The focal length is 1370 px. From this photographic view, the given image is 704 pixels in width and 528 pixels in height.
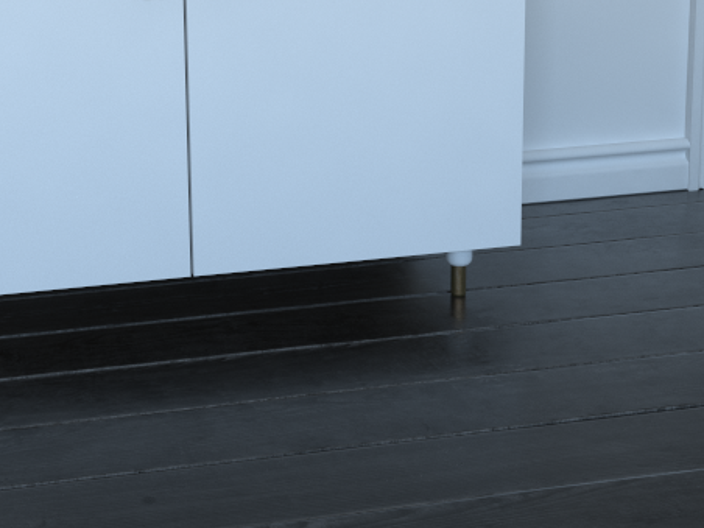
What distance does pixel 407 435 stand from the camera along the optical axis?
7.00ft

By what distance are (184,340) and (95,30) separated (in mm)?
576

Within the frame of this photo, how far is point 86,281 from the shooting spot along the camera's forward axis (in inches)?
91.5

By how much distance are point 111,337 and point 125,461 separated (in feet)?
1.44

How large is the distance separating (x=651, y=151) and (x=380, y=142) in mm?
1007

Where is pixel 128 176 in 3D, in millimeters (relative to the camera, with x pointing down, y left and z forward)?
(-141, 371, 2282)

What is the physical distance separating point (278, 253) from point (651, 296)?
72 cm

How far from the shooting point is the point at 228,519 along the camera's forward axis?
190 centimetres

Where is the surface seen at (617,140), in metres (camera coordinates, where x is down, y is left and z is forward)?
(-0.28, -0.59, 3.19)

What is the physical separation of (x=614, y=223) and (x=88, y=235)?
124cm

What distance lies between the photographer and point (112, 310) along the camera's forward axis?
100 inches

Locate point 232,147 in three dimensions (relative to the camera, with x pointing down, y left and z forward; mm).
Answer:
(-194, 199, 2321)

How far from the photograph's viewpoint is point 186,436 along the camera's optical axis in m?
2.11

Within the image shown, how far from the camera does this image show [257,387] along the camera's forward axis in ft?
7.45

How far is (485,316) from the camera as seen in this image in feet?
8.37

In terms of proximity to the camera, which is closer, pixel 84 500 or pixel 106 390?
pixel 84 500

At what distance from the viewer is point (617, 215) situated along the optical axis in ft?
10.1

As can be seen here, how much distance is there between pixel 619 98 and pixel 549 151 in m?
0.20

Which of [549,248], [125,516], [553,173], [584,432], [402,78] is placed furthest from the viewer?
[553,173]

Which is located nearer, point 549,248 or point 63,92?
point 63,92

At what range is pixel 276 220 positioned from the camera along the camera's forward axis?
239 cm

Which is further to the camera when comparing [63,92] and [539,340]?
[539,340]

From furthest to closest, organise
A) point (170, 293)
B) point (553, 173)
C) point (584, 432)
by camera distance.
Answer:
point (553, 173) > point (170, 293) > point (584, 432)
